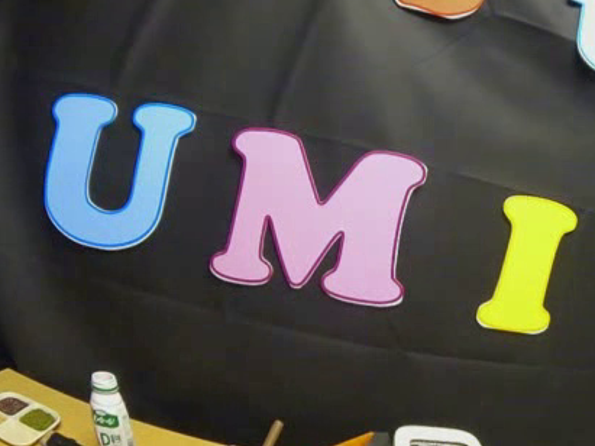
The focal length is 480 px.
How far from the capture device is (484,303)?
844 millimetres

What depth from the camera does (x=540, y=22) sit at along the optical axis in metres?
0.87

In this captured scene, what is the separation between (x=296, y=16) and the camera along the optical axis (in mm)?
908

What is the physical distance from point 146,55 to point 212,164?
12.84 inches

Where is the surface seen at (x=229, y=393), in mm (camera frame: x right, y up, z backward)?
(-164, -370, -881)

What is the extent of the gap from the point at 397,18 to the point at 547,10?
0.37 meters

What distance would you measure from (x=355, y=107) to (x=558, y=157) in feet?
1.45

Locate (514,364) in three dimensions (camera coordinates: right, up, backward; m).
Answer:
(0.424, -0.336, -0.836)

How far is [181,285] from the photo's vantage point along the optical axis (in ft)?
2.92

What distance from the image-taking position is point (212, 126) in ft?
2.95

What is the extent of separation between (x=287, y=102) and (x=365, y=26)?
0.24 meters

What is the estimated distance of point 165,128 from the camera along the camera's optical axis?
0.89 meters

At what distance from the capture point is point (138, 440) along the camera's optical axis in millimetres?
732

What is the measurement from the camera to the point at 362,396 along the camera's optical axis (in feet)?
2.81

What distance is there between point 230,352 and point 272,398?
0.13m

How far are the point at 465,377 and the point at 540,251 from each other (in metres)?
0.34

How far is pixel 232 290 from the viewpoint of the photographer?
0.88 m

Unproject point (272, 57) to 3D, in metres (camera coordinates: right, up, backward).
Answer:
(-0.076, 0.372, -0.904)
